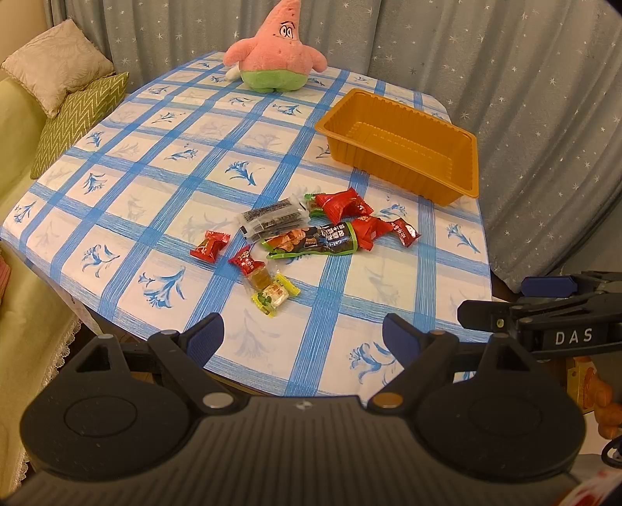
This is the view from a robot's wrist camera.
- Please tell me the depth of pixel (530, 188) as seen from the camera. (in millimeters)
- Pixel (530, 188) sits about 966 mm away.
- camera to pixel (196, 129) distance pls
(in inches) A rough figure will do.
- 20 in or so.
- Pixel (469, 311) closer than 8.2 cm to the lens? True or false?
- false
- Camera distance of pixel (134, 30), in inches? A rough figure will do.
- That's 33 in.
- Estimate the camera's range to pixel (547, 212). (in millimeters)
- Its depth is about 949 mm.
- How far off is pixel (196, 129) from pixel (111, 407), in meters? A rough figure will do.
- About 0.54 m apart.
